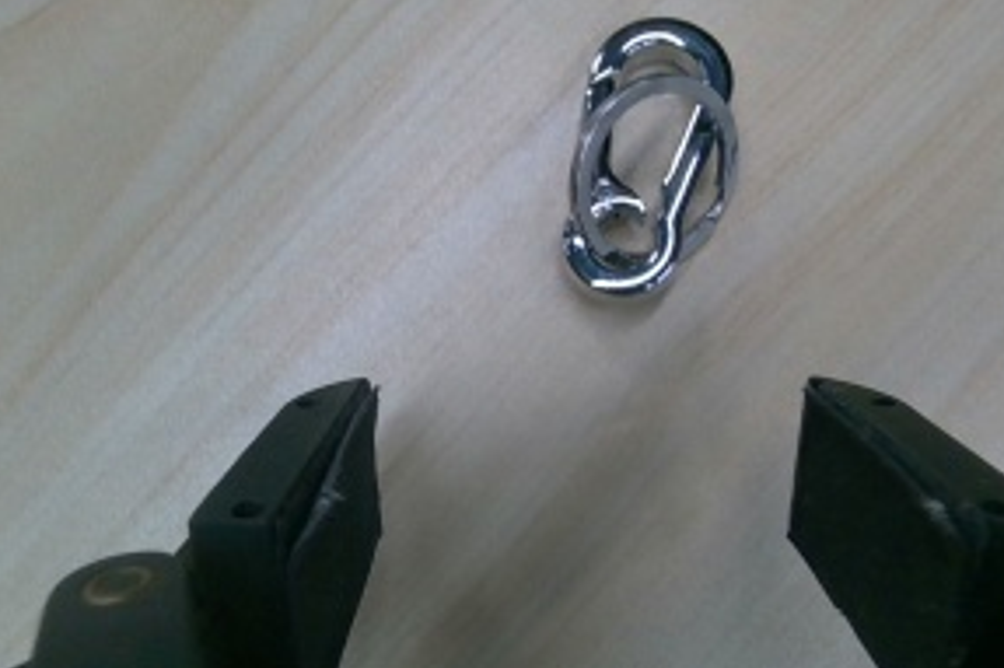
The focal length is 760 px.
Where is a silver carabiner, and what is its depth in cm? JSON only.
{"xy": [659, 61], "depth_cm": 12.7}
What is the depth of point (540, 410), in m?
0.123
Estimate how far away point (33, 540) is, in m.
0.116
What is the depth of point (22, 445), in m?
0.117
